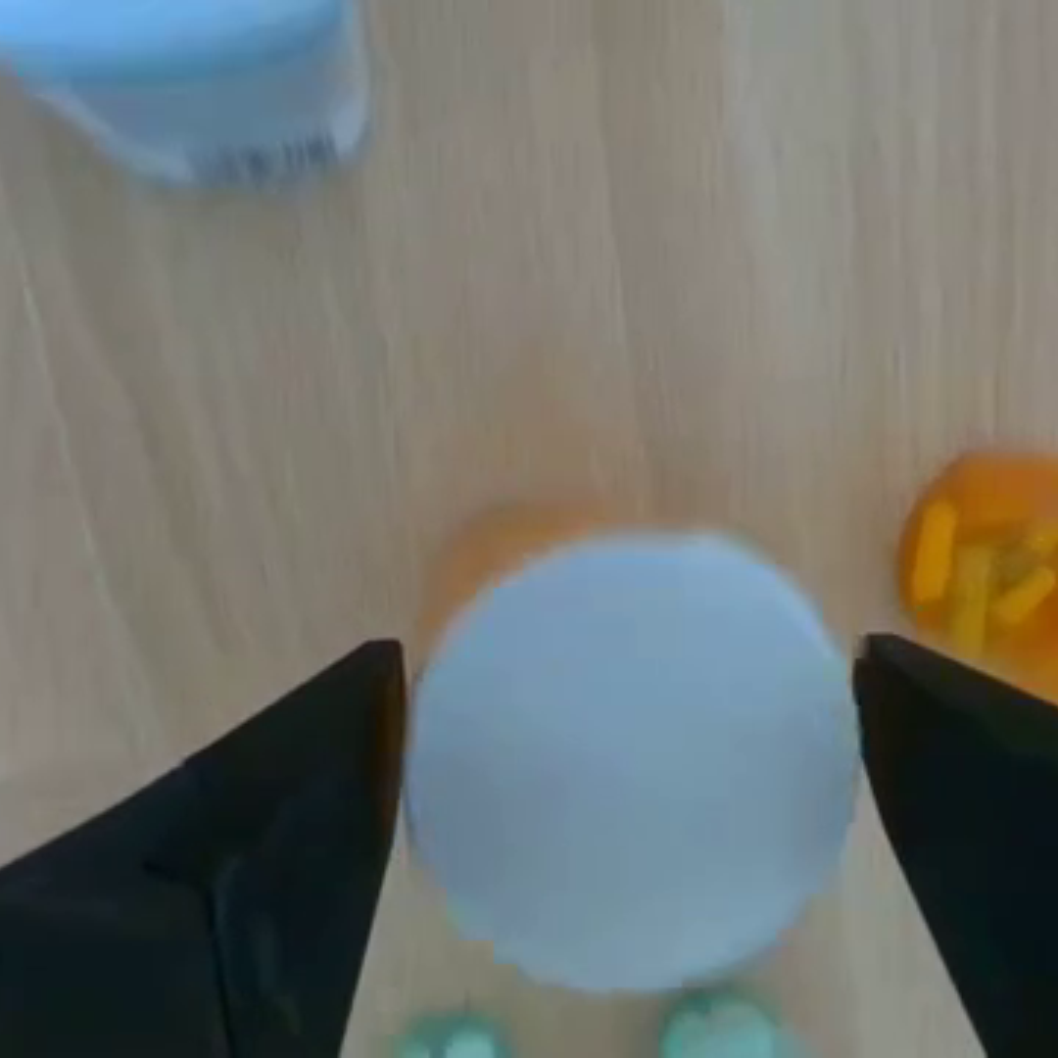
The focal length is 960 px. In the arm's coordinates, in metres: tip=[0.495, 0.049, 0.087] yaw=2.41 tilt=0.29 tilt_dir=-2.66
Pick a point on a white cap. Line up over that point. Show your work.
White cap: pixel (630, 777)
Where the gripper would land: (627, 686)
Offset right in the image ≈ -0.004 m
Offset up in the image ≈ -0.003 m
Image right, in the arm's axes = (cos(yaw), sin(yaw)) = (cos(2.41), sin(2.41)) = (-0.744, 0.668)
Image up, in the arm's axes = (-sin(yaw), cos(yaw)) = (-0.668, -0.744)
Move = offset right · image right + offset up · image up = -0.004 · (-0.744, 0.668) + (-0.003) · (-0.668, -0.744) = (0.005, 0.000) m
New position = tip + move = (0.495, 0.049) + (0.005, 0.000) = (0.500, 0.049) m
Distance to move = √(0.005² + 0.000²) = 0.005 m
Lined up already (within 0.02 m)? 0.005 < 0.02, so yes
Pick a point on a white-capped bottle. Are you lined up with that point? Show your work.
White-capped bottle: pixel (210, 86)
Where the gripper would land: (627, 686)
Offset right in the image ≈ -0.044 m
Offset up in the image ≈ 0.064 m
Image right, in the arm's axes = (cos(yaw), sin(yaw)) = (cos(2.41), sin(2.41)) = (-0.744, 0.668)
Image up, in the arm's axes = (-sin(yaw), cos(yaw)) = (-0.668, -0.744)
Move = offset right · image right + offset up · image up = -0.044 · (-0.744, 0.668) + 0.064 · (-0.668, -0.744) = (-0.010, -0.077) m
New position = tip + move = (0.495, 0.049) + (-0.010, -0.077) = (0.485, -0.028) m
Distance to move = √((-0.010)² + (-0.077)²) = 0.078 m
Lined up (within 0.02 m)? 0.078 ≥ 0.02, so no
